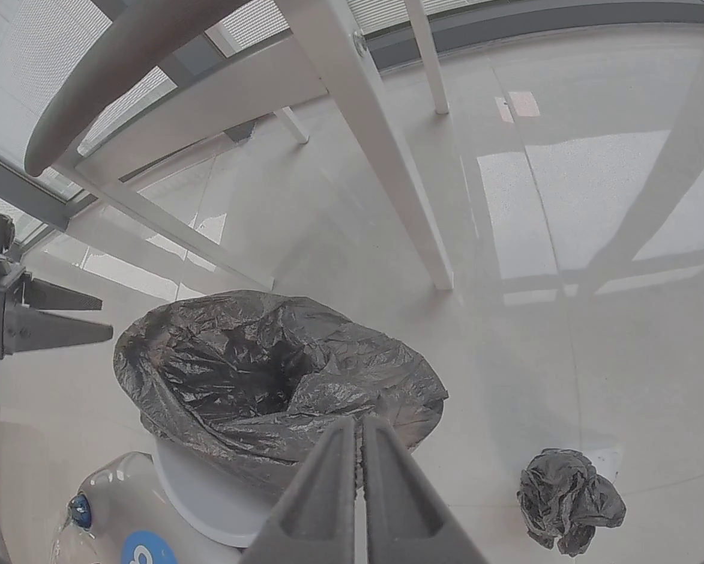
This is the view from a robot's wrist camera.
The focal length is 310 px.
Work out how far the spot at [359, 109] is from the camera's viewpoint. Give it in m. 0.162
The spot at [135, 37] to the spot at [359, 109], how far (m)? 0.125
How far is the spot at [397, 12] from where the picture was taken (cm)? 58.2
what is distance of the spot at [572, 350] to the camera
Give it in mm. 341
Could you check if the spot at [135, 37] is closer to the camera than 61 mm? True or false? false
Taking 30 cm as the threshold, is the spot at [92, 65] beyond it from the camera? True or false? false
